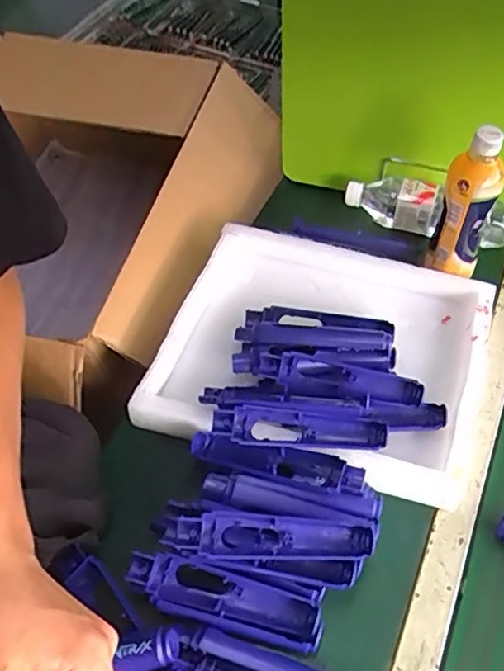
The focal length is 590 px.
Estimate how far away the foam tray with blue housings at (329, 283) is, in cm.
68.1
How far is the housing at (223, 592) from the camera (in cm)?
52.5
